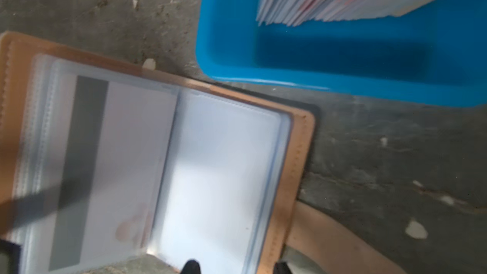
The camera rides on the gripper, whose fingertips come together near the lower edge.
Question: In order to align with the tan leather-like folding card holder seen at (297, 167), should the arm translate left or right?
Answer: Going by the photo, right.

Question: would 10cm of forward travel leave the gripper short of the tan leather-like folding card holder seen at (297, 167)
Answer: no

